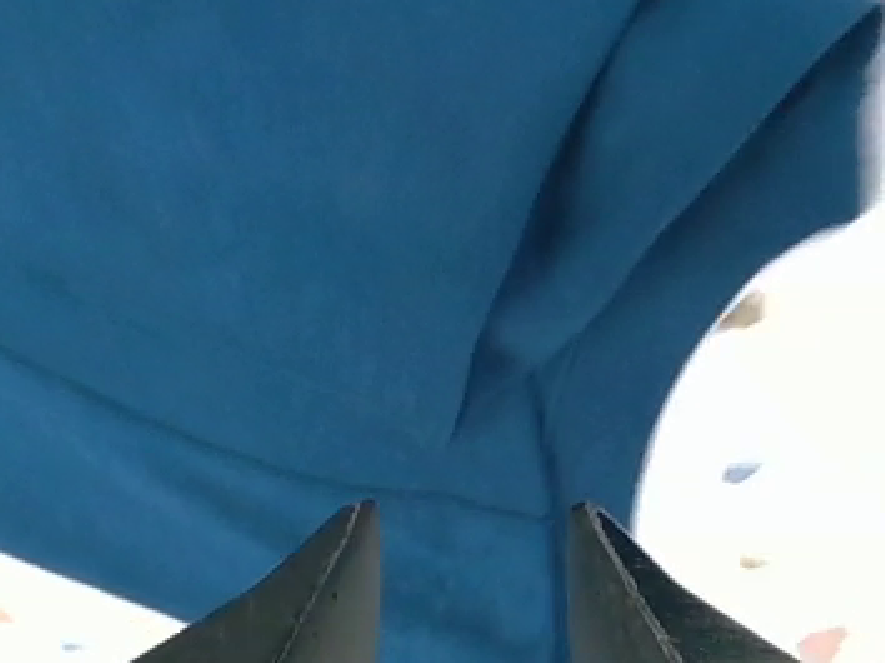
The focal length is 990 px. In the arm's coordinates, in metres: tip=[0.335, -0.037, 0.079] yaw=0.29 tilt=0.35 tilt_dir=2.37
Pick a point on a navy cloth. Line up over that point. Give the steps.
Navy cloth: pixel (173, 173)
Spot straight below the gripper: (528, 329)
Error right in the picture ≈ -0.071 m
Error up in the picture ≈ 0.030 m
Picture right, in the arm's axes = (cos(yaw), sin(yaw)) = (cos(0.29), sin(0.29)) = (0.958, 0.286)
Picture up, in the arm's axes = (-sin(yaw), cos(yaw)) = (-0.286, 0.958)
Move = error right × picture right + error up × picture up = -0.071 × (0.958, 0.286) + 0.030 × (-0.286, 0.958) = (-0.077, 0.008) m
Target = tip + move = (0.335, -0.037) + (-0.077, 0.008) = (0.258, -0.029) m
Distance to move = √((-0.077)² + 0.008²) = 0.077 m
Lined up before moving (within 0.02 m)? 0.077 ≥ 0.02, so no
